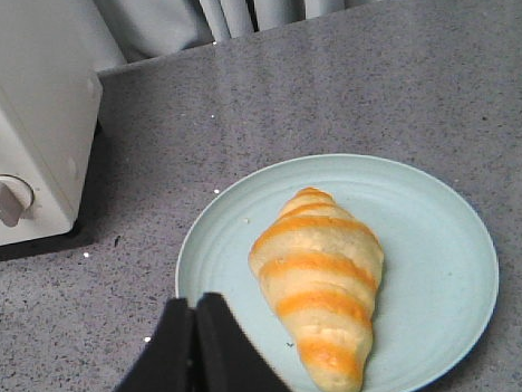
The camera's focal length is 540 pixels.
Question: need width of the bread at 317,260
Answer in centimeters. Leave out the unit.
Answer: 7.4

